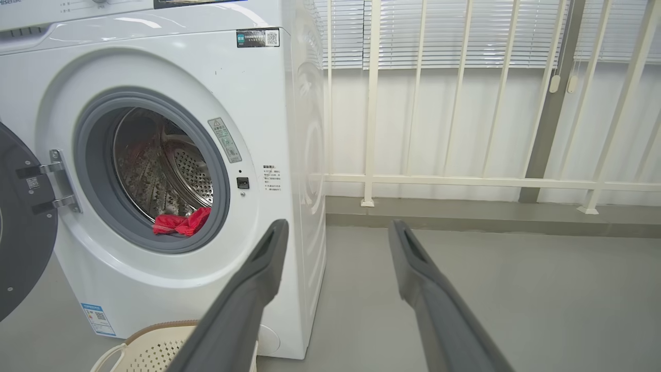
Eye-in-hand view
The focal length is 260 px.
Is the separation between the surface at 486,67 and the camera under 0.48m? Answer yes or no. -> No
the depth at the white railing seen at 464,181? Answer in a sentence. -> Looking through the camera, the white railing seen at 464,181 is about 1.245m away.
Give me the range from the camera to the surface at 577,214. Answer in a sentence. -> The range from the camera to the surface at 577,214 is 1.178m.
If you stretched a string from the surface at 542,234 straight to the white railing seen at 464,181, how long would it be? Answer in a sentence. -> Between the surface at 542,234 and the white railing seen at 464,181, the distance is 0.417m.
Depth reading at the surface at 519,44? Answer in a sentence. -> The surface at 519,44 appears at a camera distance of 1.086m.
